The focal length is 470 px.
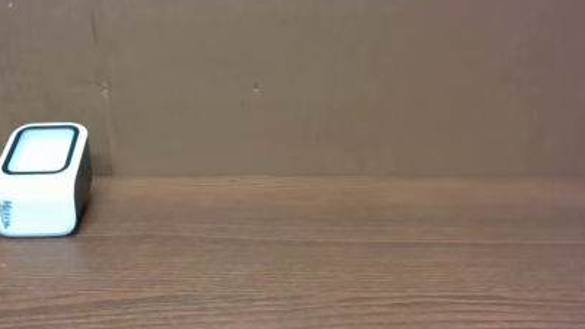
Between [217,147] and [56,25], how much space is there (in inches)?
9.89

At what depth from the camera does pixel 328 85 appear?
0.61 m

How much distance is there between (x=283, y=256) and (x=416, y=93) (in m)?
0.30

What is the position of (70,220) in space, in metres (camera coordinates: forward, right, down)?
(0.463, -0.231, 0.058)

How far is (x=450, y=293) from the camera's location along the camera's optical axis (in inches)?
16.66

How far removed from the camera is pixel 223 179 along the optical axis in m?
0.63

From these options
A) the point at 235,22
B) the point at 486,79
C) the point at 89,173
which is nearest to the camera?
the point at 89,173

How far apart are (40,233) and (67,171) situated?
2.87 inches

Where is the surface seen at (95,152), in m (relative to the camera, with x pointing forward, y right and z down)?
(0.615, -0.268, -0.018)

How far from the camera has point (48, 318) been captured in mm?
352

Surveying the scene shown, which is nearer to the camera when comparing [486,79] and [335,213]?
[335,213]

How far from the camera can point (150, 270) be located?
425mm

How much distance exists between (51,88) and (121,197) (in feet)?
0.56

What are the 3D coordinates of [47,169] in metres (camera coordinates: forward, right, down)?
(0.468, -0.258, 0.005)

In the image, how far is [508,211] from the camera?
57.8 cm

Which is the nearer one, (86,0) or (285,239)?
(285,239)

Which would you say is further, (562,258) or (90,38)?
(90,38)

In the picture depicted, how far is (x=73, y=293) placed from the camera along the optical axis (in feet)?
1.26

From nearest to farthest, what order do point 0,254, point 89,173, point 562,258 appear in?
point 0,254, point 562,258, point 89,173

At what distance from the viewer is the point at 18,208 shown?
0.45m

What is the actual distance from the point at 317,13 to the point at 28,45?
0.36 meters

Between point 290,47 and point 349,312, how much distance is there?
1.100 ft

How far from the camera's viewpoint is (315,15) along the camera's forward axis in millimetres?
580
